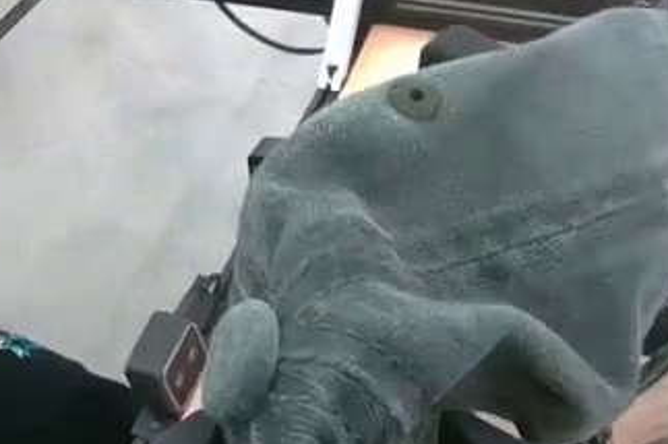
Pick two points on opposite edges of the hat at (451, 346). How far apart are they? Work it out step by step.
Real size ≈ 7.1 cm
Edge pixels: (231, 271), (625, 405)
Size in the image = √((625 - 231)² + (405 - 271)²) = 416 px
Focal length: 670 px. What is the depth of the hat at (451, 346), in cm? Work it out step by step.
Distance = focal length · real size / size in the image = 670 · 7.1 / 416 = 11.4 cm
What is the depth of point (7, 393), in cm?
77.8
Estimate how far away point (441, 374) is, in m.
0.096
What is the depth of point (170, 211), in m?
1.690
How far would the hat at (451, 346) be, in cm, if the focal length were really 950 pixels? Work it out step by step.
Distance = focal length · real size / size in the image = 950 · 7.1 / 416 = 16.2 cm
